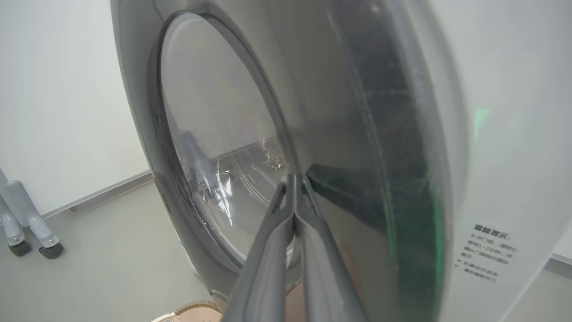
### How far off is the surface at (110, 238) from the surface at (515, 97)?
Roughly 978 mm

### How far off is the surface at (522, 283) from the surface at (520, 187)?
Roughly 71 mm

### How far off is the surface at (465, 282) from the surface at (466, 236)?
Roughly 42 mm

